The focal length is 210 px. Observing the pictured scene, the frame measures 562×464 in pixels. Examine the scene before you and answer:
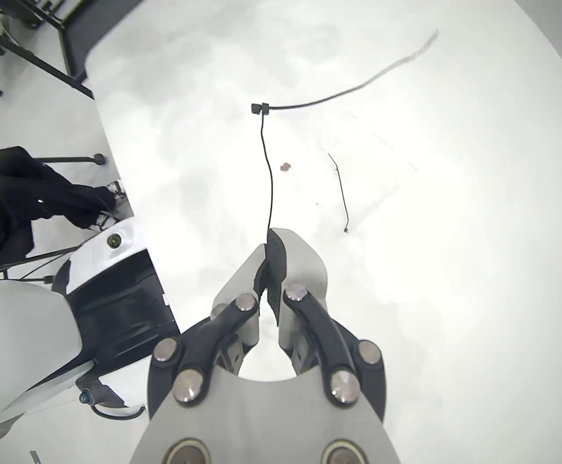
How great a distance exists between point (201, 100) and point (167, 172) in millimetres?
115

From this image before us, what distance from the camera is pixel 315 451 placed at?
0.05 metres

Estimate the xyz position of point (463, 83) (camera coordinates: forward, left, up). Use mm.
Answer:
(235, -225, 174)

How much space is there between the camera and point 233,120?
294mm

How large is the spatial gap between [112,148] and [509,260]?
0.55 metres

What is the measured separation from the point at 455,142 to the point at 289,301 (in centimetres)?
28.8

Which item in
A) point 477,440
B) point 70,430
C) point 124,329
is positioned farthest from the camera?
point 70,430

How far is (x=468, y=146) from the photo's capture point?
0.23 metres

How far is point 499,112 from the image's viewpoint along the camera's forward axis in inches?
8.87

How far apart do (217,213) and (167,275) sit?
11.3 cm

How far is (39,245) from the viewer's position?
4.056 ft

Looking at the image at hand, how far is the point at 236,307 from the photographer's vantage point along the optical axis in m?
0.08

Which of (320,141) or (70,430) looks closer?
(320,141)

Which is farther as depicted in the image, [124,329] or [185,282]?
[124,329]

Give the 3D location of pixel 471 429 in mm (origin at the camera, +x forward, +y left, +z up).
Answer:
(213, -222, -223)

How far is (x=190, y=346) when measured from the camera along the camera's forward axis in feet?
0.22

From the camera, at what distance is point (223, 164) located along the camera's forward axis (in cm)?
29.6

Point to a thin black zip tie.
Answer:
(270,168)
